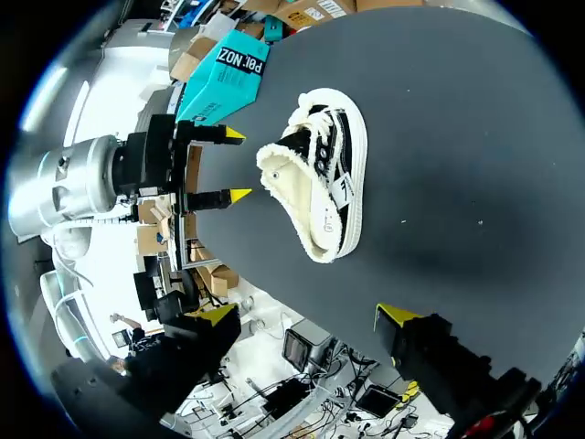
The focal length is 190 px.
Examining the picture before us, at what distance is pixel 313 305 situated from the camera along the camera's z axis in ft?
1.097

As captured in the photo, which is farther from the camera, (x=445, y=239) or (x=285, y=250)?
(x=285, y=250)

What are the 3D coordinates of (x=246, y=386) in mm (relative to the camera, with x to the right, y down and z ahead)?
(-993, 2582, 2375)

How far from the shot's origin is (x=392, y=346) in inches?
2.99

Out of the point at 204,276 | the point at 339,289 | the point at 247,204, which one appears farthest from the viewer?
the point at 204,276

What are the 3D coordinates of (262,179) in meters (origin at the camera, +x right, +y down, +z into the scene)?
(-0.055, -0.070, 0.238)

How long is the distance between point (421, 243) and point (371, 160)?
13.1cm

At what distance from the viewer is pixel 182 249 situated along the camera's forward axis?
4.012ft

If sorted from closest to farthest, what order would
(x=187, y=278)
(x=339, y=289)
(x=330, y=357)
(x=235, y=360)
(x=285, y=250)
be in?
(x=339, y=289) → (x=285, y=250) → (x=330, y=357) → (x=187, y=278) → (x=235, y=360)

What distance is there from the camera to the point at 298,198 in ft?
0.892

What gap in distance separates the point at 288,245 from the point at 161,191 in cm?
24.3

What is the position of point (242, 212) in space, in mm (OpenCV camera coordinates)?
(-155, -52, 459)

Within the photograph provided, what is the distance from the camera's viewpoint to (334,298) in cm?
30.4

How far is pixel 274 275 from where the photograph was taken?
1.308 feet

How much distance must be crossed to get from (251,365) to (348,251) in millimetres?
2671

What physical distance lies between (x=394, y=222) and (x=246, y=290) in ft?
6.190

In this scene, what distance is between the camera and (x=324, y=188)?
0.199m

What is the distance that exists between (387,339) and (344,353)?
1.158m

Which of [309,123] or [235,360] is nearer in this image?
[309,123]

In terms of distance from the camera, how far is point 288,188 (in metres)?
0.259

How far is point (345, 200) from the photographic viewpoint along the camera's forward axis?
0.229 m

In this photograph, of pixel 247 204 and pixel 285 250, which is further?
pixel 247 204

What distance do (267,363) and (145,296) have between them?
7.012ft
